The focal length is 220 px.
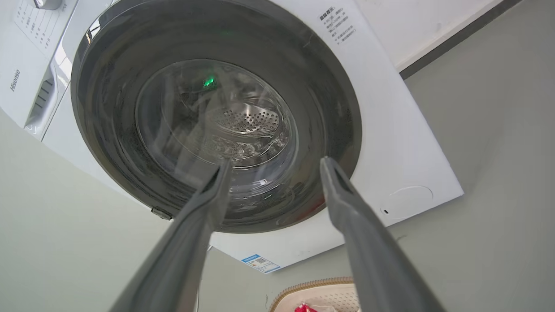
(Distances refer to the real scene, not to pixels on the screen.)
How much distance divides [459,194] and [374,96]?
34.2cm

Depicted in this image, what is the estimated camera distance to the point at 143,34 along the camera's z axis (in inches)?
11.24

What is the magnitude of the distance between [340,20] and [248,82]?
16.8cm

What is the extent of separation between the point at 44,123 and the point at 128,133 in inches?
7.94

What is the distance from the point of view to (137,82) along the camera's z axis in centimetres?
34.0

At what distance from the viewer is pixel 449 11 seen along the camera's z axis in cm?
78.1

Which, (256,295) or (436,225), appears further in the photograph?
(256,295)

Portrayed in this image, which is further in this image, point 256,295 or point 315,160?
point 256,295

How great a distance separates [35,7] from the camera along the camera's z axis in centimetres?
31.3

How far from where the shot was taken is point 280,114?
0.40 metres

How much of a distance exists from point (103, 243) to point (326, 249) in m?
1.04

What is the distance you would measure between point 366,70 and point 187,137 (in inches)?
14.30

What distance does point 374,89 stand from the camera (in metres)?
0.35

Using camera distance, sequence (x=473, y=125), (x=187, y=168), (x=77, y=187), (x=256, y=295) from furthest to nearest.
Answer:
(x=77, y=187), (x=256, y=295), (x=473, y=125), (x=187, y=168)

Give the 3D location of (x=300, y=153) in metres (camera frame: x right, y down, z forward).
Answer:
(0.042, -0.005, 0.421)

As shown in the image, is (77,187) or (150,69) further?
(77,187)

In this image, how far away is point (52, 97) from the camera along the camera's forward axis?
1.292 ft

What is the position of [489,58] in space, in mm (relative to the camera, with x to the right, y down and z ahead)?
(677, -309, 686)

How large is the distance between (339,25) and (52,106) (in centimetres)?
53.8

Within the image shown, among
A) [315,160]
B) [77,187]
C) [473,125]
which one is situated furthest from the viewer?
[77,187]

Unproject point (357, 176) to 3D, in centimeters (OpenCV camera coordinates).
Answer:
(16.4, 4.1, 46.0)

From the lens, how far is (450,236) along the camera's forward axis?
0.48 metres

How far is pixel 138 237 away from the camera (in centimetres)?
113.0
